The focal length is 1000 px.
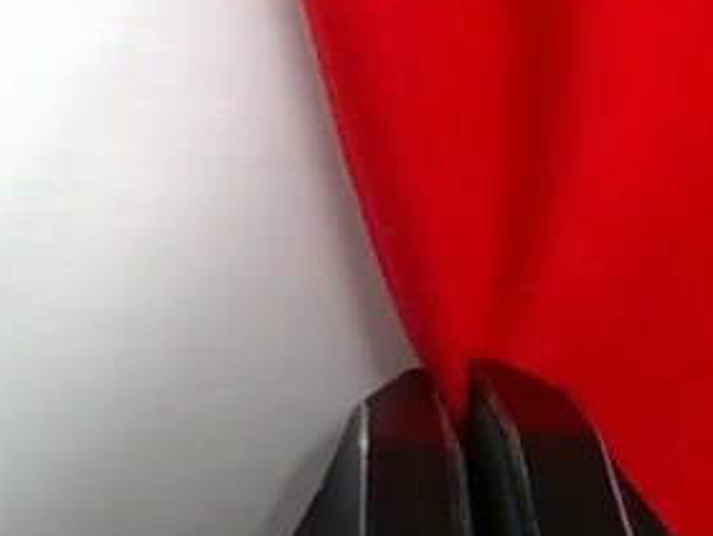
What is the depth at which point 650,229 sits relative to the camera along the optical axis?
101mm

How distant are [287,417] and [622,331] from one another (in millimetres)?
34

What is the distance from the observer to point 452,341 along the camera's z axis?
9.6 cm

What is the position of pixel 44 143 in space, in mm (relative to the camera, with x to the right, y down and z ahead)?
(-33, -13, 108)

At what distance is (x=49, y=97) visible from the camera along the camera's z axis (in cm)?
11.0

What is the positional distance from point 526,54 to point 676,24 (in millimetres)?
18

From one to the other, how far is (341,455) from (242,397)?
1.9cm

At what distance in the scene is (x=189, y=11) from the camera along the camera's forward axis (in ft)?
0.372

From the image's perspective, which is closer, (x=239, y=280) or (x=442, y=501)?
(x=442, y=501)

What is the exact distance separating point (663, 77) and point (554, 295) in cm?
2.9

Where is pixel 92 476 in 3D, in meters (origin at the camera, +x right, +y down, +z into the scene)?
(-0.025, 0.020, 0.094)

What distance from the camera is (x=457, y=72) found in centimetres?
10.5

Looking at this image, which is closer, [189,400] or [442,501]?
[442,501]

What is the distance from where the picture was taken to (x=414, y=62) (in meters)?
0.105

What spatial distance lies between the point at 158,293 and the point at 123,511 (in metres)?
0.022

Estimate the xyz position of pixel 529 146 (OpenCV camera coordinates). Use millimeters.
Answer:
(18, -13, 103)

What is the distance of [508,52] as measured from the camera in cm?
10.7

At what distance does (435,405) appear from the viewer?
3.38 inches

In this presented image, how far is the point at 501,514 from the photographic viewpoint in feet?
0.238

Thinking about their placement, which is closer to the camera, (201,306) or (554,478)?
(554,478)
